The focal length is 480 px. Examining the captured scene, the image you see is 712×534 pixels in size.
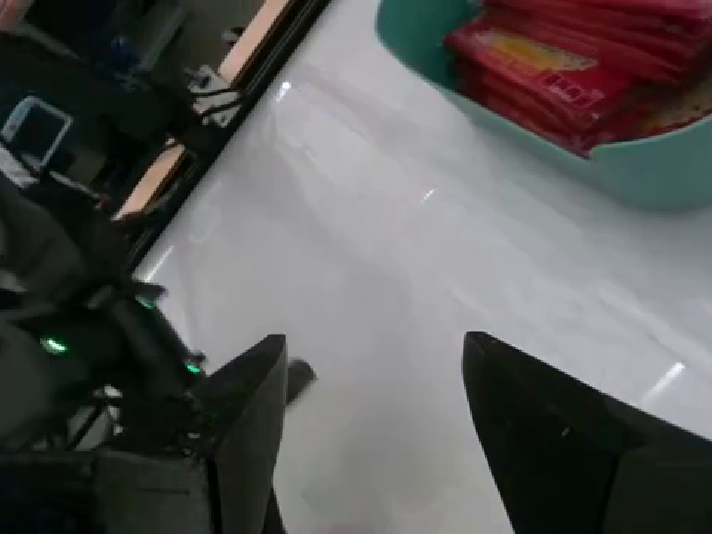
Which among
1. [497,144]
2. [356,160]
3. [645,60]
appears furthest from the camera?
[356,160]

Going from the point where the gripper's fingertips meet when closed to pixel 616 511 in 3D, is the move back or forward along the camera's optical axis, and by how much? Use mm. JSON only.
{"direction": "back", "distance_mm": 50}

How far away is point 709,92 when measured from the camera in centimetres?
31.1

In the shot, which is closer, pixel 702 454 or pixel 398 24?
pixel 702 454

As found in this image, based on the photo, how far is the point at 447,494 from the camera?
0.34 m

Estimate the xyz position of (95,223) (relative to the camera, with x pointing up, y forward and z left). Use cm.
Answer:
(3.3, 34.5, 19.4)

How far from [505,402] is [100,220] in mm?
352

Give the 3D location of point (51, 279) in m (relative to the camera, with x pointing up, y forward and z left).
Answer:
(-0.008, 0.301, 0.200)

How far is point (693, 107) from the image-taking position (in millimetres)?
315

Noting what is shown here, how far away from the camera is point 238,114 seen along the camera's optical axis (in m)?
0.69

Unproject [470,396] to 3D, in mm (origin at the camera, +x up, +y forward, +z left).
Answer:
(-27, 102, -24)

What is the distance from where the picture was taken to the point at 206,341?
1.870 ft

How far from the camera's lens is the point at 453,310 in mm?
391

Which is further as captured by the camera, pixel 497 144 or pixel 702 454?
pixel 497 144

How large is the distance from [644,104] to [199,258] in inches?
20.52

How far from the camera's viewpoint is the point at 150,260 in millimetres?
734

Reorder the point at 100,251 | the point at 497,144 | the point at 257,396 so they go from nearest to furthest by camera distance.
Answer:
the point at 257,396
the point at 100,251
the point at 497,144

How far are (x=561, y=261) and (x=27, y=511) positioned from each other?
364 mm

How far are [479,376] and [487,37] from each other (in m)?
0.36

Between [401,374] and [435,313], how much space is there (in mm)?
57

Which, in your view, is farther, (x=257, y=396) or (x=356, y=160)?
(x=356, y=160)

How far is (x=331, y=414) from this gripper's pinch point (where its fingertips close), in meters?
0.34

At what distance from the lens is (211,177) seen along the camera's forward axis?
0.71 metres

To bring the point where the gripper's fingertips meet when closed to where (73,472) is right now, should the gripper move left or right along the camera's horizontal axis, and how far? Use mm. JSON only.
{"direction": "left", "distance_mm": 24}

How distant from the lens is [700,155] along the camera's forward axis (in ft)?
0.81

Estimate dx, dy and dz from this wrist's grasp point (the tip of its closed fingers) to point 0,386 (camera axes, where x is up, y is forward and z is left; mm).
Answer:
(-49, 151, 208)

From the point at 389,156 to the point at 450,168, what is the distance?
3.02 inches
